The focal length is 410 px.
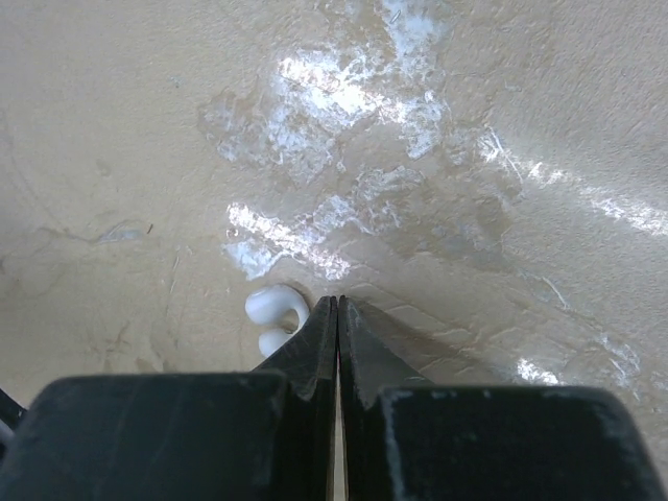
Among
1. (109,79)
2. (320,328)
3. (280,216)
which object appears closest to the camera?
(320,328)

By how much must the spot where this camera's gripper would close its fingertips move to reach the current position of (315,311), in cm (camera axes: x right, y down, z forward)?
(-0.7, -0.1, -2.4)

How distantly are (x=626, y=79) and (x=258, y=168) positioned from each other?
124 millimetres

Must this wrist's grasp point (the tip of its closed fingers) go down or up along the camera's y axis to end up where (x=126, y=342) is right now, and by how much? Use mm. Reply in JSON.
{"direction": "down", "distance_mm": 22}

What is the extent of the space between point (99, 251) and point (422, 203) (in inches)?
5.94

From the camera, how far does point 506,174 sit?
0.13 m

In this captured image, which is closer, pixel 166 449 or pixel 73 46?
pixel 166 449

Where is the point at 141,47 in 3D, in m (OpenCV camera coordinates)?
(-0.085, -0.089, 0.173)

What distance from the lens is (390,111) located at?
0.461 ft

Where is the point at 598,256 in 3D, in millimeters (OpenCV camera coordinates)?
(78, 0, 124)

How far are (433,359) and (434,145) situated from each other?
0.07m

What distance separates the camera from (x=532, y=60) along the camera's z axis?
0.12 m

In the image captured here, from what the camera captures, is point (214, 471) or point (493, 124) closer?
point (214, 471)

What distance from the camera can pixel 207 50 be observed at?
162 millimetres

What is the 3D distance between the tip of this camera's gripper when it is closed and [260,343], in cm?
4.0

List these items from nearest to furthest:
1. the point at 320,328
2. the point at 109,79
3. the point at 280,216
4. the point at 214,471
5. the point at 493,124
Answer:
1. the point at 214,471
2. the point at 320,328
3. the point at 493,124
4. the point at 280,216
5. the point at 109,79

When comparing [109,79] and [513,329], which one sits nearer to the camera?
[513,329]

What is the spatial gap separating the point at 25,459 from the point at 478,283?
0.13m

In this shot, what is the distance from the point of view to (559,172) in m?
0.12

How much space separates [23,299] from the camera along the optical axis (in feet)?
0.70

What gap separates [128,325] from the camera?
189mm

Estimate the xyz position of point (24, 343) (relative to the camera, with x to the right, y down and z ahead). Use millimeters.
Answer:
(-169, 46, 215)

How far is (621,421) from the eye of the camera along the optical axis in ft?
0.10

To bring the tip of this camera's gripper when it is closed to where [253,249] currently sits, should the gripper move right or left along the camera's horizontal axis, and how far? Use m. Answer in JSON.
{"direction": "left", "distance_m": 0.034}

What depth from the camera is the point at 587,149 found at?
0.12 metres

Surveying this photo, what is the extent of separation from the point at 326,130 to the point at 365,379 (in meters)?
0.10
